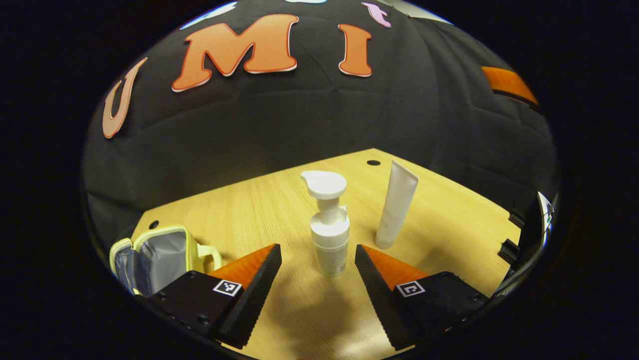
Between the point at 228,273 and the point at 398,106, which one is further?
the point at 398,106

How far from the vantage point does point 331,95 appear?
49.3cm

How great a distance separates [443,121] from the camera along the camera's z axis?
0.444 m

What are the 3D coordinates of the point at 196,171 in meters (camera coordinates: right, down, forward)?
(-0.426, -0.046, 0.440)

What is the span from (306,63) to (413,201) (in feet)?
1.901

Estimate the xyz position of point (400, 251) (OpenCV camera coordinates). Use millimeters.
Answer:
(154, 146, 247)

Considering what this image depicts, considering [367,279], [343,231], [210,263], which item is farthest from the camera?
[210,263]

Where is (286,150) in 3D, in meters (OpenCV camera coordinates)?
(-0.118, -0.139, 0.569)

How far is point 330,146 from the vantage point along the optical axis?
644 millimetres

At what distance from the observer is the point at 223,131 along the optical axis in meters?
0.415

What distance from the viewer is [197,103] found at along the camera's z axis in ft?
1.018

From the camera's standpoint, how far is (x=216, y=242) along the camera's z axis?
0.294 meters

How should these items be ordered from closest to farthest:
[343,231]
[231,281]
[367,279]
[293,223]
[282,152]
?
[231,281], [367,279], [343,231], [293,223], [282,152]

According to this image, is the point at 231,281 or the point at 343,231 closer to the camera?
the point at 231,281

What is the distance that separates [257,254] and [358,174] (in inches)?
18.01

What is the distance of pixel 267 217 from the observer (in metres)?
0.373

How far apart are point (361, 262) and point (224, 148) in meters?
0.522

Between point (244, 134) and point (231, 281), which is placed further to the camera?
point (244, 134)

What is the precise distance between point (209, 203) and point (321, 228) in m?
0.462

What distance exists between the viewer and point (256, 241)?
30.3 cm

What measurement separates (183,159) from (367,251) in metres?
0.582

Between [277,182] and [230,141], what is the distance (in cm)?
22.3

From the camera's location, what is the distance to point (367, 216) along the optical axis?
1.137 feet
